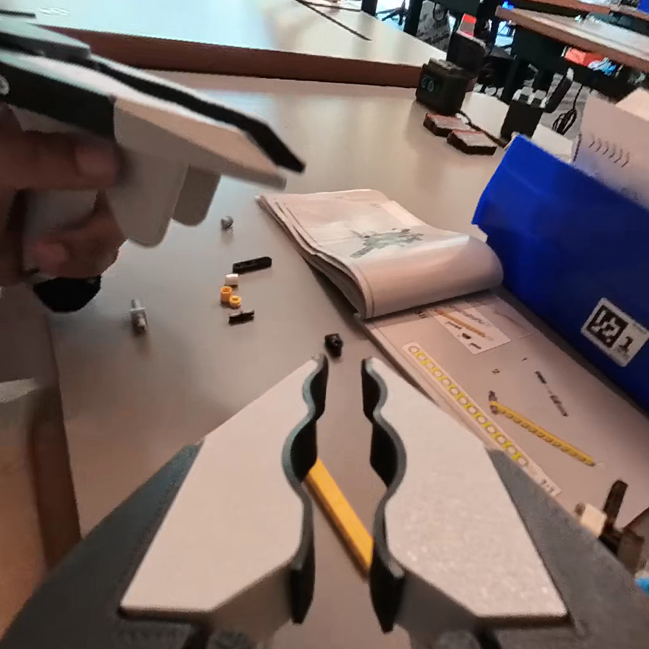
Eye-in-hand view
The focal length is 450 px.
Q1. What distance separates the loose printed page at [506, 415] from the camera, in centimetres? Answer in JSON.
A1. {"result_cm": 25.5}

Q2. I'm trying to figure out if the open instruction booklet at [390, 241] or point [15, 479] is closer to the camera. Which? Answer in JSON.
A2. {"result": "point [15, 479]"}

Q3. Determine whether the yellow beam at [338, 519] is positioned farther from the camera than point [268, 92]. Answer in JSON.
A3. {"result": false}

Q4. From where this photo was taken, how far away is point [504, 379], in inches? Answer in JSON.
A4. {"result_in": 11.0}

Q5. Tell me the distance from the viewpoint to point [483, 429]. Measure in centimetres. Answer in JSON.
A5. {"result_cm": 24.4}

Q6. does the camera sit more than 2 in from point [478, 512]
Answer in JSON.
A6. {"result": true}

